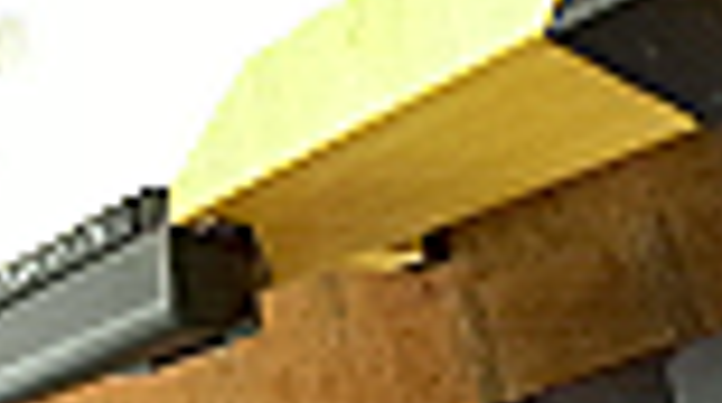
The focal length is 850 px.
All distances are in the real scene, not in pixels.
The point at (304, 4) and the point at (567, 4) sit about 147mm from each other.
The point at (614, 135) and the point at (436, 370) sit about 1004mm from each other.
The point at (576, 238) and the point at (398, 154) sit about 847mm from each other.
Along the depth axis, the point at (576, 238) lies beyond the point at (398, 154) by 794mm.
The camera is separated from the point at (567, 4) by 272mm.
In the depth comparison of the point at (436, 370) and the point at (614, 135), the closer one is the point at (614, 135).
The photo places the point at (304, 4) at a depth of 384mm.
